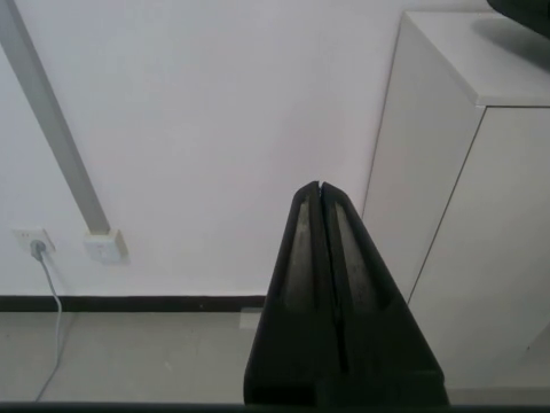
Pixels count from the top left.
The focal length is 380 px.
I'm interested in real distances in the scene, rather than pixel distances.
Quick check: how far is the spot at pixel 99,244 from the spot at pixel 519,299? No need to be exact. 72 centimeters
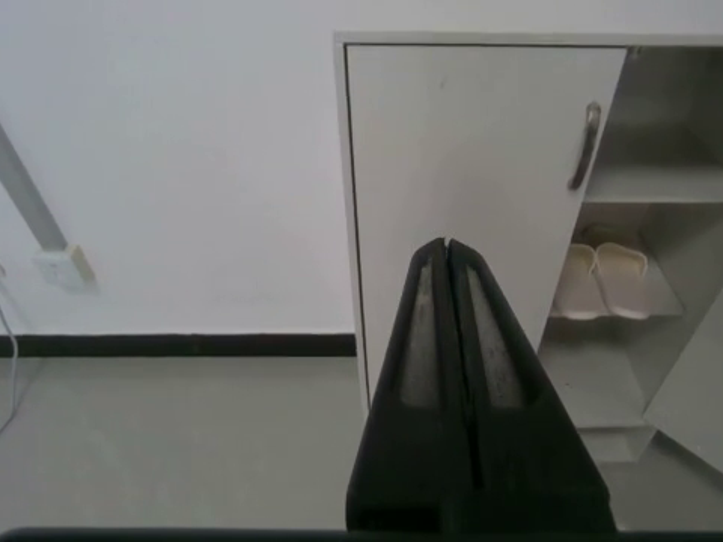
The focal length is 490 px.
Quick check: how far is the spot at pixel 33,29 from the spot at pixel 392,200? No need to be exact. 52 centimeters
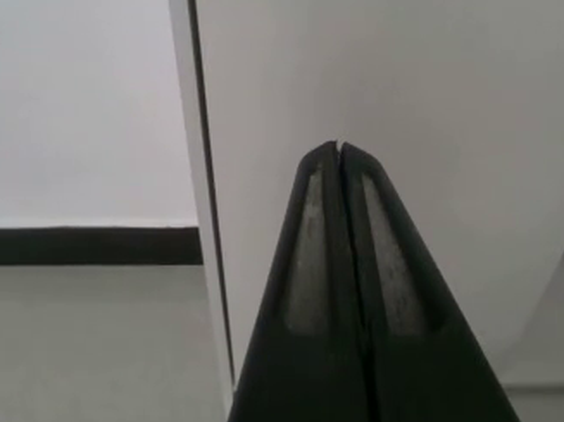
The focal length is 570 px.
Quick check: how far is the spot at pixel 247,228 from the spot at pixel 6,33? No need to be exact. 34 centimeters
